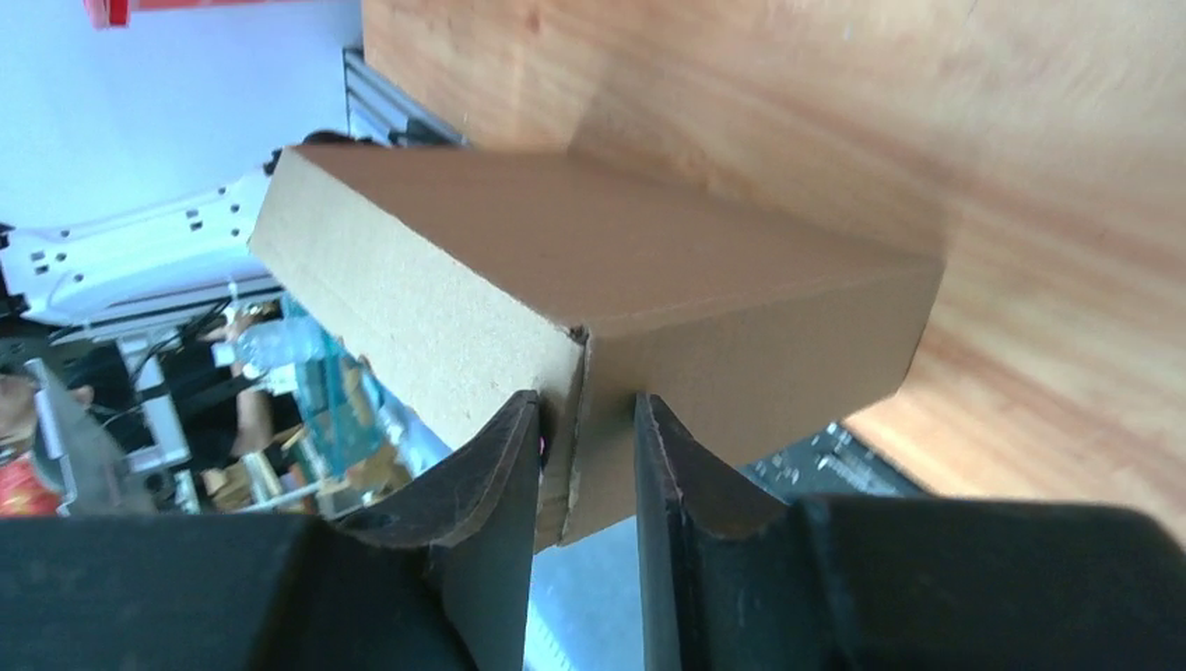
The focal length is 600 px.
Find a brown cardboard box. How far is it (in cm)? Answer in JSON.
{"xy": [546, 273], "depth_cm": 16.6}
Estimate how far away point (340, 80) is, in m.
0.742
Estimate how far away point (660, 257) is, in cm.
19.3
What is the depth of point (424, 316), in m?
0.178
